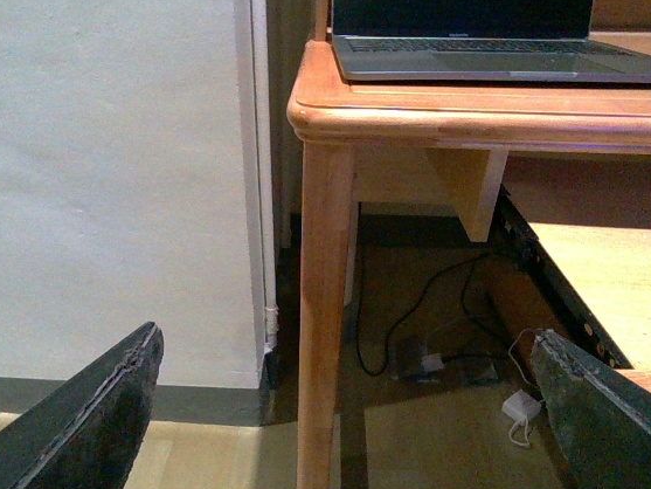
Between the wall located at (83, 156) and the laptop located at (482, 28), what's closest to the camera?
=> the laptop
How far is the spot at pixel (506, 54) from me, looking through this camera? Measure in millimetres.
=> 440 mm
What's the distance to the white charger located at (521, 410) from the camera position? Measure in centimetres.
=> 101.1 cm
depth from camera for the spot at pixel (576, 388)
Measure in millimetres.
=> 88 mm
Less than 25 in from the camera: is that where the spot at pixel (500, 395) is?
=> no
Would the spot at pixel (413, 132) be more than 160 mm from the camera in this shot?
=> yes
